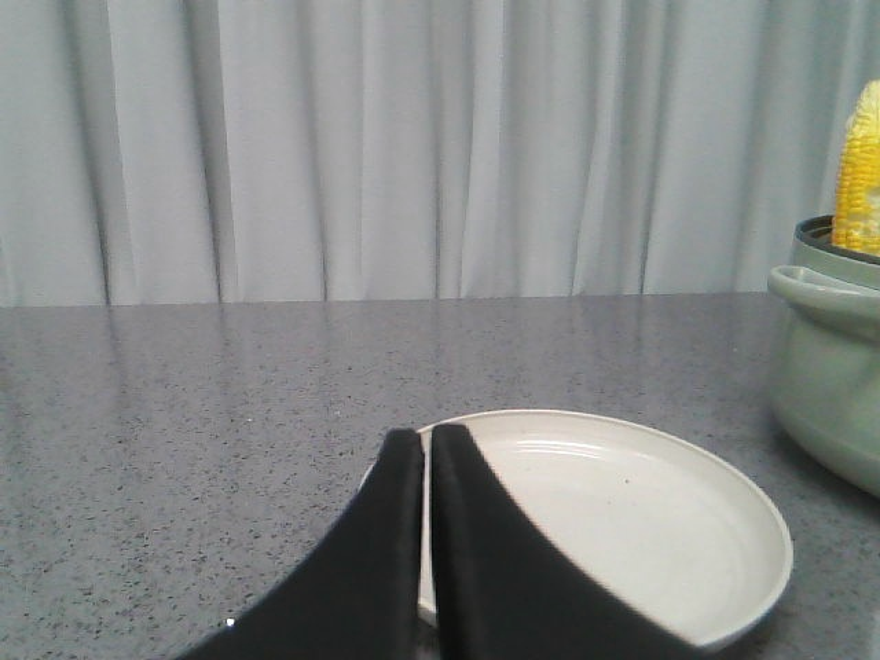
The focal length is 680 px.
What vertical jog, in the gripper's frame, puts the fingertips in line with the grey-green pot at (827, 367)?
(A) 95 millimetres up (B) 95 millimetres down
B

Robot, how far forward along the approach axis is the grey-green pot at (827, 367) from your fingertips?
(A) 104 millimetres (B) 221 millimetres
B

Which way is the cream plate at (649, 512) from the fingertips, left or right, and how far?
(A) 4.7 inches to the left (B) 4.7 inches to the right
B

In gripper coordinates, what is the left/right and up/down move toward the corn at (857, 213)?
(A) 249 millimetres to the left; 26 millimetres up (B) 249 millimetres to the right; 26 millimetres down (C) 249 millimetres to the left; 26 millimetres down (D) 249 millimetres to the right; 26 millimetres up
B

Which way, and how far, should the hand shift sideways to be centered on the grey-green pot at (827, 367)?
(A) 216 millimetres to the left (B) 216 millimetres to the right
B

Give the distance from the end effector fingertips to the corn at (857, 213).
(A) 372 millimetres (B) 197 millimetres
A

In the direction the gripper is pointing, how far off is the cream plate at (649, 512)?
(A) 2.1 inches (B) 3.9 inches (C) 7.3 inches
C

